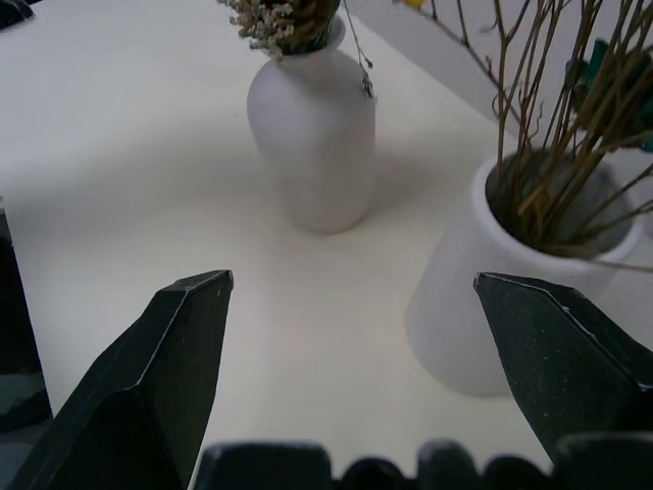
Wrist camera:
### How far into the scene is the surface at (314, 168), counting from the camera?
24.9 centimetres

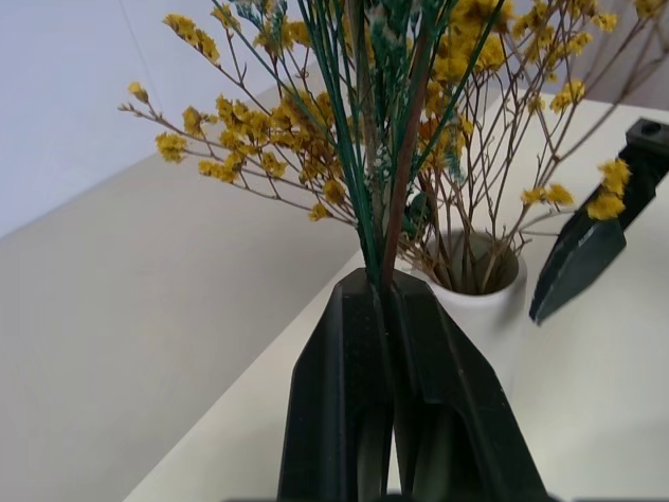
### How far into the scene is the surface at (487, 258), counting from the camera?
22.0 centimetres

